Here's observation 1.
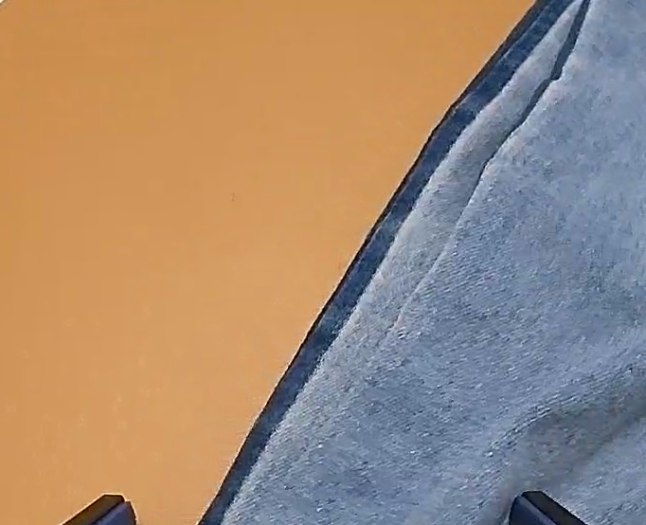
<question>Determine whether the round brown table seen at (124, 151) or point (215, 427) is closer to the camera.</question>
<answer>Point (215, 427).</answer>
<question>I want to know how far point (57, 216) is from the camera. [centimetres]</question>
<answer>21.3 cm.</answer>
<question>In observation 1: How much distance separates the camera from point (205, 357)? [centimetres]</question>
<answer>18.9 cm.</answer>
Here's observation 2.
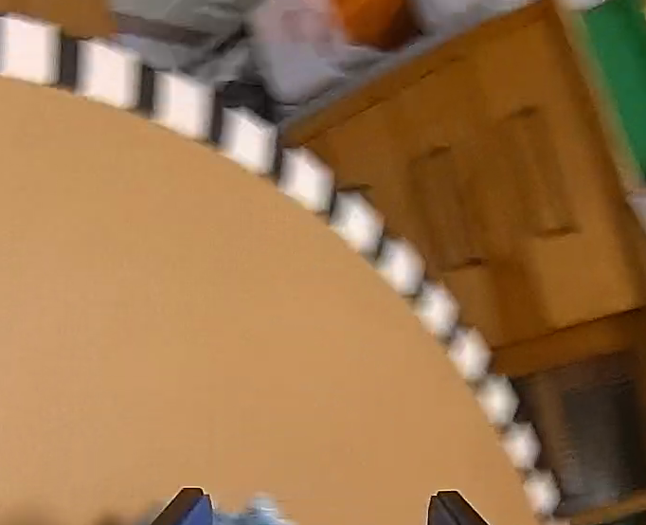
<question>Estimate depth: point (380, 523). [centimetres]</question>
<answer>37.7 cm.</answer>
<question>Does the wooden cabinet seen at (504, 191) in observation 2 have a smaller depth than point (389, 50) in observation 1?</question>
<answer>No.</answer>
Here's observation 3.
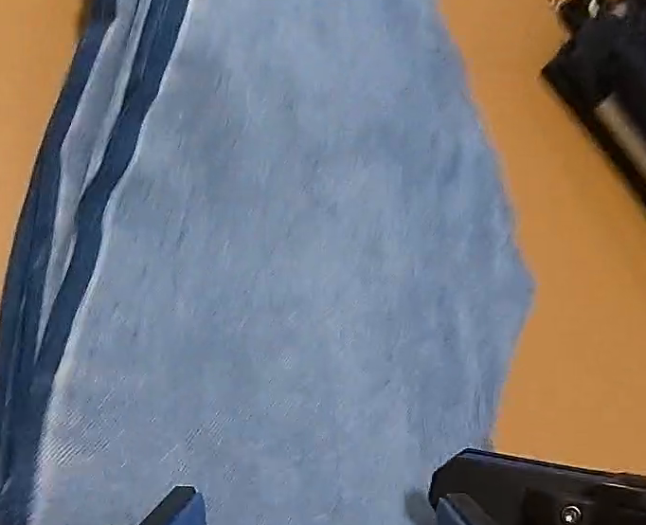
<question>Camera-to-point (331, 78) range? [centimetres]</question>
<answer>27.7 cm.</answer>
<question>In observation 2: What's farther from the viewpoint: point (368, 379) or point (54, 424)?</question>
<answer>Point (368, 379).</answer>
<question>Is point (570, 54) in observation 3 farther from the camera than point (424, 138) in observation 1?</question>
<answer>Yes.</answer>
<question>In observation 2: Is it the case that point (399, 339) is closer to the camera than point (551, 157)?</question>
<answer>Yes.</answer>
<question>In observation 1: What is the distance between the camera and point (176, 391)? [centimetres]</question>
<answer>18.3 cm.</answer>
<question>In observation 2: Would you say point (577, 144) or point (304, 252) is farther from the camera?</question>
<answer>Point (577, 144).</answer>
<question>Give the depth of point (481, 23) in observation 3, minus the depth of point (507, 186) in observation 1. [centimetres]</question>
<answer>26.4 cm.</answer>
